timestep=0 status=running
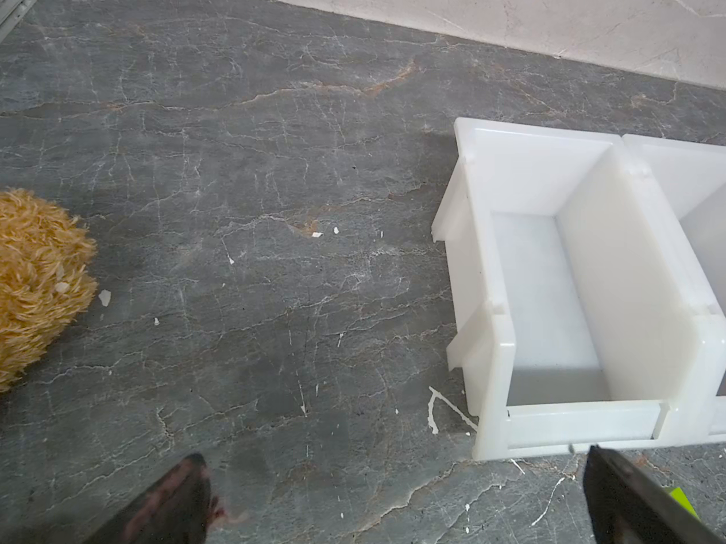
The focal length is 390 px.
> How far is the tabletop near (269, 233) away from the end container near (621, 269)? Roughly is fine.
9in
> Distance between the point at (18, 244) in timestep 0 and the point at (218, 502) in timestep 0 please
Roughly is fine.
5in
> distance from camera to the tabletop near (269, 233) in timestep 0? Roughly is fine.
11in
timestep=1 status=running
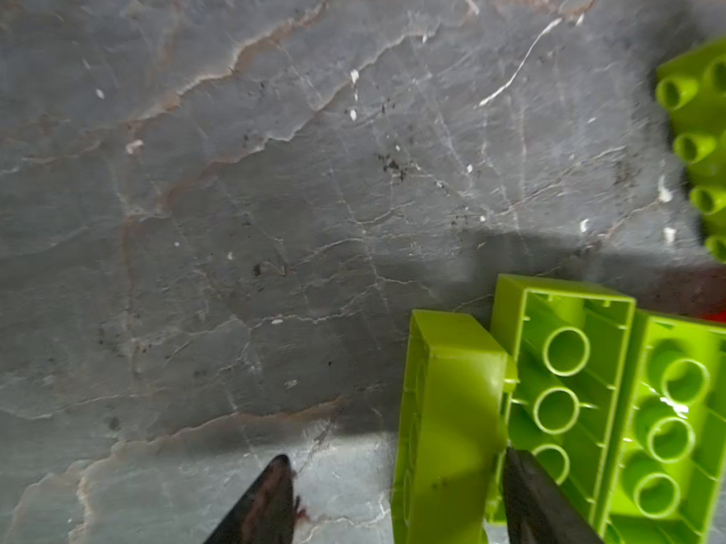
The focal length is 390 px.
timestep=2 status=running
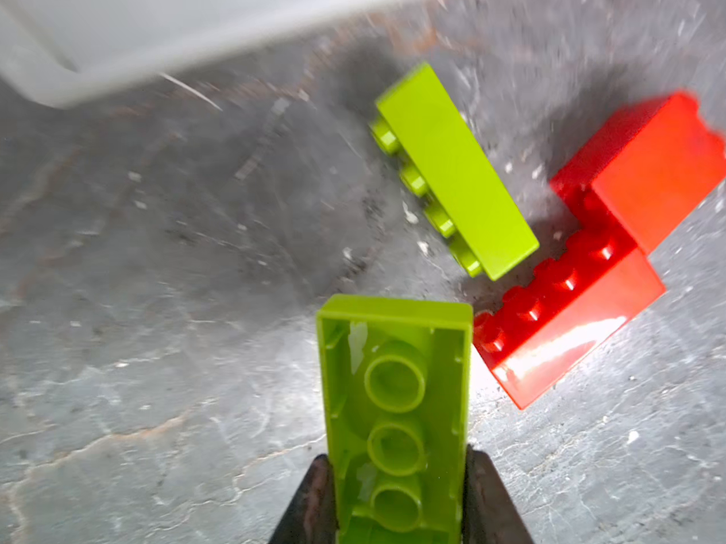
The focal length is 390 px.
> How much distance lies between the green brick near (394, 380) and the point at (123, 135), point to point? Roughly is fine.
5in
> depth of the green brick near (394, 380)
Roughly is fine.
3in
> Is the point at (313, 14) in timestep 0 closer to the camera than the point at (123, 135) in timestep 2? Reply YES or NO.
NO
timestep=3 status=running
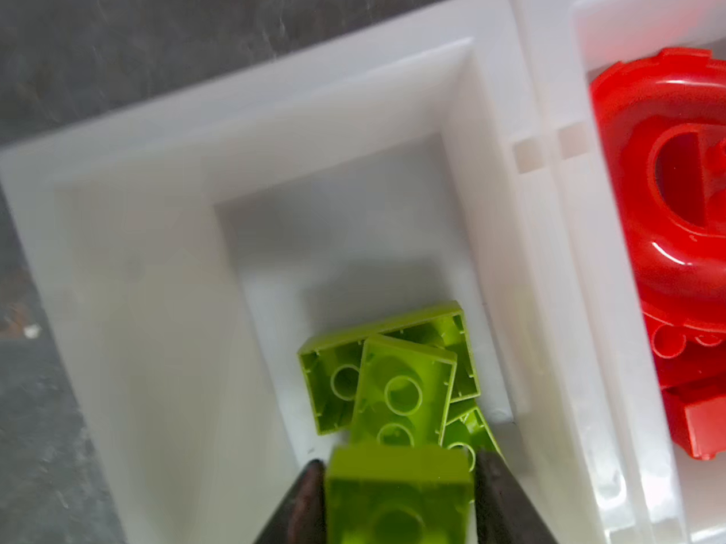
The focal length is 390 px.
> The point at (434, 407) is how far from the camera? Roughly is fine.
5in
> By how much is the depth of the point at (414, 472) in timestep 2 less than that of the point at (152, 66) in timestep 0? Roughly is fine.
10in
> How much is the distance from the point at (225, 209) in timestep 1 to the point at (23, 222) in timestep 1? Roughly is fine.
2in
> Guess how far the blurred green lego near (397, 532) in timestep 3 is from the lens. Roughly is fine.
3in
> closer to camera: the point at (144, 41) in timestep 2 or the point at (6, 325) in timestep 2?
the point at (144, 41) in timestep 2
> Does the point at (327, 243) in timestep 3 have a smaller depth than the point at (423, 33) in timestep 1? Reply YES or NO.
NO
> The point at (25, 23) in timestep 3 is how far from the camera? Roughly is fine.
7in
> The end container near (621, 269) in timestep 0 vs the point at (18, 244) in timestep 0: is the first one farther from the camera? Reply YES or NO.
YES
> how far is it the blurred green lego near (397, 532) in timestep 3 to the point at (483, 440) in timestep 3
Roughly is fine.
3in
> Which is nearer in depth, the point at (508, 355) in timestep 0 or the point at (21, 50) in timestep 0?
the point at (508, 355) in timestep 0
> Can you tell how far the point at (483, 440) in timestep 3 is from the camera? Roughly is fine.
6in
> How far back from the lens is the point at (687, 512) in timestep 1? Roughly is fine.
4in
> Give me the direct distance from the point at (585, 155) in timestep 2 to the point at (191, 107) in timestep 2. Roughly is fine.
6in
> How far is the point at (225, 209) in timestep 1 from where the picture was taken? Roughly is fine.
4in
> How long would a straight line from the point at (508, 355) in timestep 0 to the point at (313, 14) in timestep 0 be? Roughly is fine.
15in
